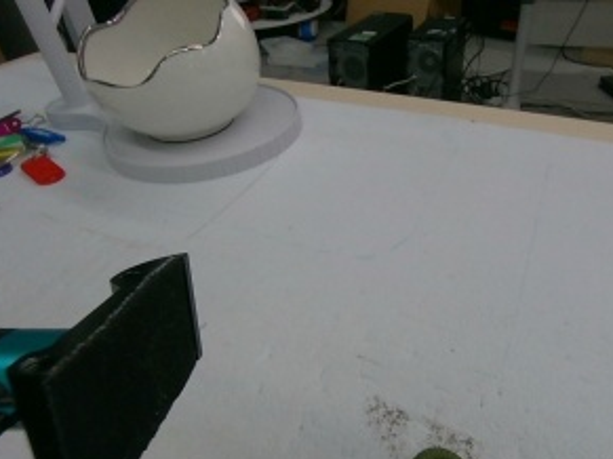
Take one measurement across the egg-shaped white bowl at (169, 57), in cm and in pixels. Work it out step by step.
Actual size ≈ 13.0 cm
Edges: (81, 70), (258, 70)
Size in the image = 258 − 81 = 177 px
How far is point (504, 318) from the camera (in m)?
0.23
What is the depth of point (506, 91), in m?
1.80
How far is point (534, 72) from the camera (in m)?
2.16
